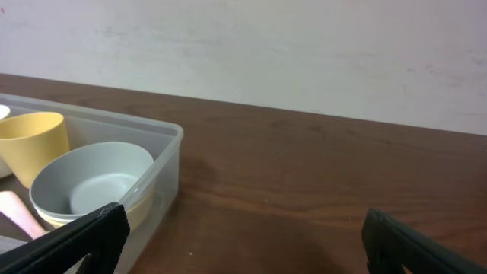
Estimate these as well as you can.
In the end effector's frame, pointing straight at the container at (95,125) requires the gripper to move down.
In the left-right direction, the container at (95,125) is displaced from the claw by 0.193 m left.
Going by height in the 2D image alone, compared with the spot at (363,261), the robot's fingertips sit higher.
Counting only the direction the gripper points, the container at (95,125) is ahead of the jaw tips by 0.225 m.
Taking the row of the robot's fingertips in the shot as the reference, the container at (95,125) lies above it.
